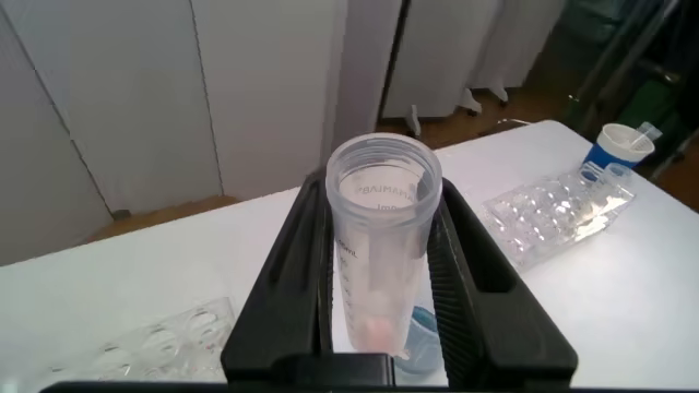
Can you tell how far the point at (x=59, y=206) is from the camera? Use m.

1.067

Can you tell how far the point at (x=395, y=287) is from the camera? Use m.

0.120

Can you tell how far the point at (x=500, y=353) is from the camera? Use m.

0.064

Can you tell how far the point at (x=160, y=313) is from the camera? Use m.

0.370

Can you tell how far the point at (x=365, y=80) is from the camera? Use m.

1.218

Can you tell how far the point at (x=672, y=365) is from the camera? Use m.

0.397

